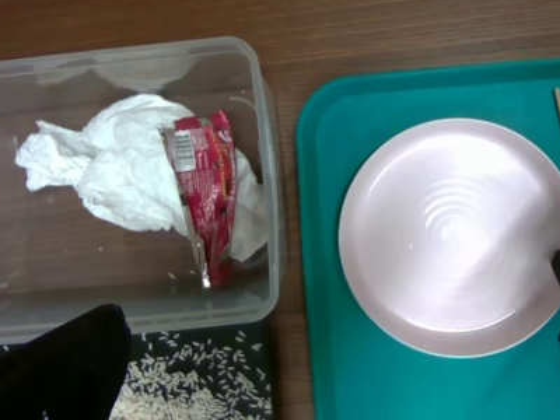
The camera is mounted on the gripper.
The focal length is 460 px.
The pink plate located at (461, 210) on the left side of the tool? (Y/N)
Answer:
N.
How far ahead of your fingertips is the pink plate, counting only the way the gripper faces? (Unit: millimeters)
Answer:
251 millimeters.
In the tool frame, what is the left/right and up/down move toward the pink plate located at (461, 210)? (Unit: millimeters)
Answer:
93 millimeters right, 123 millimeters down.
